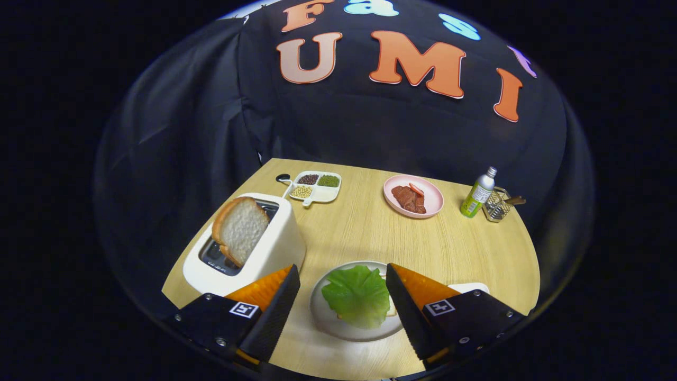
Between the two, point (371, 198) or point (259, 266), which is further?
point (371, 198)

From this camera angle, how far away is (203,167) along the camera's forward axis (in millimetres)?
623

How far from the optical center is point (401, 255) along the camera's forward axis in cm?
35.5

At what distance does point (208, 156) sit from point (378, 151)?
0.80m

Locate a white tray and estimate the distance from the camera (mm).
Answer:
(470, 287), 255 mm

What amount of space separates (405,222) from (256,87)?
920 millimetres

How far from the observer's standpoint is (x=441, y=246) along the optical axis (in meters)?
0.37

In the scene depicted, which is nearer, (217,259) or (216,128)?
(217,259)

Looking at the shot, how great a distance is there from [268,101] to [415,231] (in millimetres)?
901

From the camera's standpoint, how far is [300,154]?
84.5cm

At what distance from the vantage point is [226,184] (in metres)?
0.76

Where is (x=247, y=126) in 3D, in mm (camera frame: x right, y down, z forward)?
(-488, -418, 726)

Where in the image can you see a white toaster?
(275, 249)

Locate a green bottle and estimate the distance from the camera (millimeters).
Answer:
(477, 194), 401 millimeters

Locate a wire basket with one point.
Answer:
(497,205)

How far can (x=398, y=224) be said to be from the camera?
1.431 feet

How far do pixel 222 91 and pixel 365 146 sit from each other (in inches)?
29.65

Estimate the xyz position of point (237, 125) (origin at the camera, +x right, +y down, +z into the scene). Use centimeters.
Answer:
(-52.2, -41.3, 67.6)

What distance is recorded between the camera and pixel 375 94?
0.54m

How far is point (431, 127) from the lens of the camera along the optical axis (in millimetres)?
556

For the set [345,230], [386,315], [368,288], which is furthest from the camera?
[345,230]

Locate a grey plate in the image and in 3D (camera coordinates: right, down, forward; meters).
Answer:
[324,317], at (-0.031, 0.237, 0.228)
